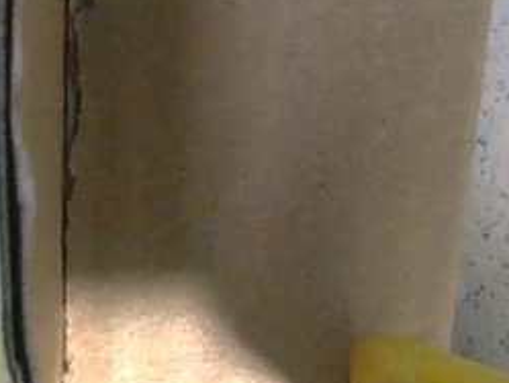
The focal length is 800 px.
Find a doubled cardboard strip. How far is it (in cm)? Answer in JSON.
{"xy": [268, 7], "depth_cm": 8.5}
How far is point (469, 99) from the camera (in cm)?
9.1
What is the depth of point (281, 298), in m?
0.09
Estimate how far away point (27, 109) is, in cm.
6.6
